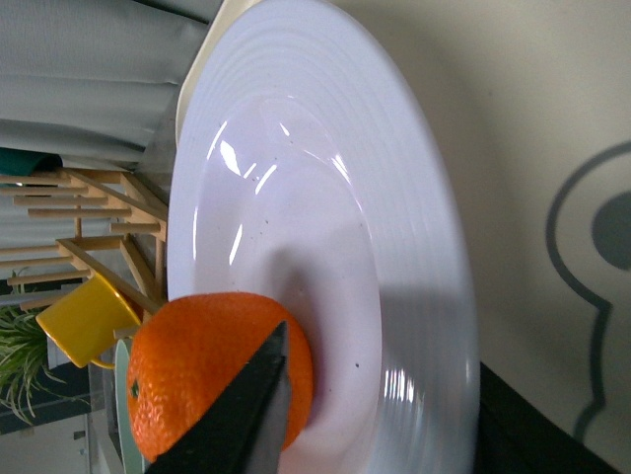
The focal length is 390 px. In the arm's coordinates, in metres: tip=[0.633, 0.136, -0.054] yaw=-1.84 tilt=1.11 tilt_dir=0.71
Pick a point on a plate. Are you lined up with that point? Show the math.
Plate: at (312, 202)
Spot straight below the gripper: (428, 319)
Error right in the picture ≈ -0.063 m
Error up in the picture ≈ 0.038 m
Picture right, in the arm's axes = (cos(yaw), sin(yaw)) = (cos(-1.84), sin(-1.84)) = (-0.266, -0.964)
Picture up, in the arm's axes = (-sin(yaw), cos(yaw)) = (0.964, -0.266)
Move = error right × picture right + error up × picture up = -0.063 × (-0.266, -0.964) + 0.038 × (0.964, -0.266) = (0.053, 0.051) m
Goal = tip + move = (0.633, 0.136) + (0.053, 0.051) = (0.686, 0.187) m
Distance to move = √(0.053² + 0.051²) = 0.074 m
Lined up (within 0.02 m)? 0.074 ≥ 0.02, so no
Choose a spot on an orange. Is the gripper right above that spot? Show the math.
Orange: at (200, 340)
Spot straight below the gripper: (428, 319)
Error right in the picture ≈ -0.063 m
Error up in the picture ≈ -0.015 m
Picture right, in the arm's axes = (cos(yaw), sin(yaw)) = (cos(-1.84), sin(-1.84)) = (-0.266, -0.964)
Picture up, in the arm's axes = (-sin(yaw), cos(yaw)) = (0.964, -0.266)
Move = error right × picture right + error up × picture up = -0.063 × (-0.266, -0.964) + (-0.015) × (0.964, -0.266) = (0.002, 0.065) m
Goal = tip + move = (0.633, 0.136) + (0.002, 0.065) = (0.635, 0.201) m
Distance to move = √(0.002² + 0.065²) = 0.065 m
Lined up (within 0.02 m)? 0.065 ≥ 0.02, so no
